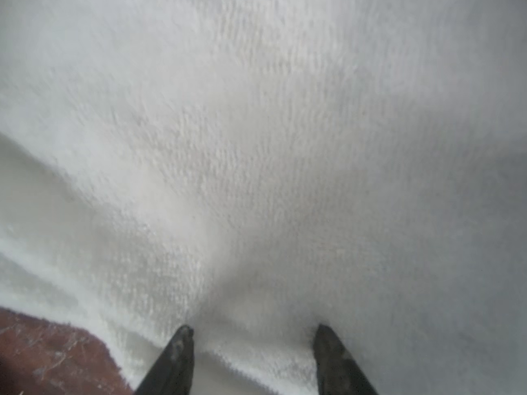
What's the spacing between the jaw tips and the cloth at <251, 137> (centimeters)? Leave out the unit.
Answer:
6.4
